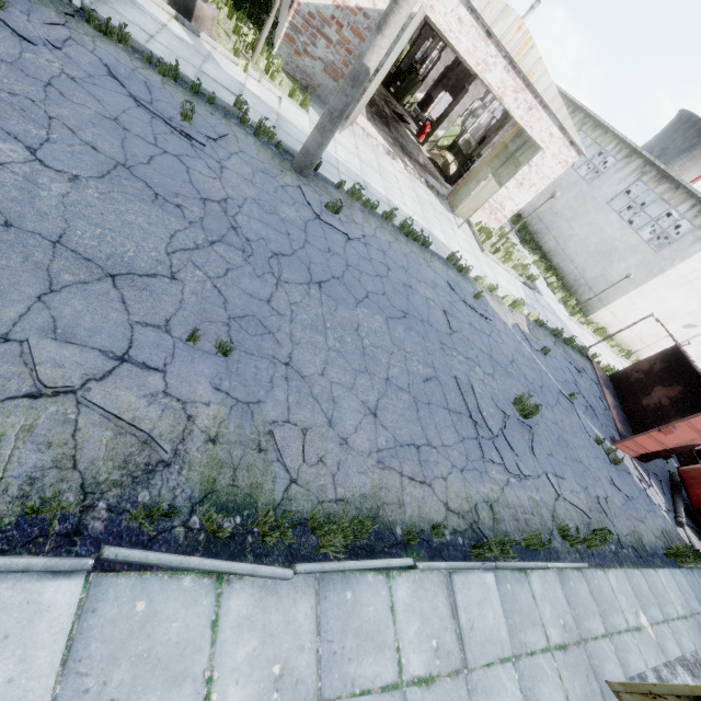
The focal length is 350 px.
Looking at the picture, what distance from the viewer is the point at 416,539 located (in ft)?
14.5

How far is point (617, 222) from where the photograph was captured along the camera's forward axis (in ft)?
75.5

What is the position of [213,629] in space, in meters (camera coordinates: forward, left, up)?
(2.88, 1.13, -2.29)

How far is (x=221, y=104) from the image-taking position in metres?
7.87

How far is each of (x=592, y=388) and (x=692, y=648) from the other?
8827 mm

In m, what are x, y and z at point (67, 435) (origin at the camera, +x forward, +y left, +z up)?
(2.98, 2.41, -0.72)

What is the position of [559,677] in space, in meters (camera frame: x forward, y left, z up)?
(4.91, -2.92, -4.58)

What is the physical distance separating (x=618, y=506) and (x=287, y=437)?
10109mm

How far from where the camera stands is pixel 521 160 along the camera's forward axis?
13148mm

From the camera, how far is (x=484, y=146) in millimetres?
20297

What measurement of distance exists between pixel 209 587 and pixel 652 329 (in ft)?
101

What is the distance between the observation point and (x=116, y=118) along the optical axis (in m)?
5.53

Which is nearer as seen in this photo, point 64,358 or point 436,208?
point 64,358

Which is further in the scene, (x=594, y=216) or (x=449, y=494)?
(x=594, y=216)

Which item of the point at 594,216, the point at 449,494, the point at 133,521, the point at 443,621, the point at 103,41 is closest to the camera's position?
the point at 133,521

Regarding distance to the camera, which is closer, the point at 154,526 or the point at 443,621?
the point at 154,526

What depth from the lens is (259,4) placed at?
1394cm

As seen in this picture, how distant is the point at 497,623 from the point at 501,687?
63cm

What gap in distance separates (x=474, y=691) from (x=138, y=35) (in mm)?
12482

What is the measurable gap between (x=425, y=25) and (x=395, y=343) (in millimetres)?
29374

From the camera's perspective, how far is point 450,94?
25.7 meters

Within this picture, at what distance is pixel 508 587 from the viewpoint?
17.2ft

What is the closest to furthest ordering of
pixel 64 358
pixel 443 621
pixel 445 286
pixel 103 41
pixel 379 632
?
pixel 64 358
pixel 379 632
pixel 443 621
pixel 103 41
pixel 445 286
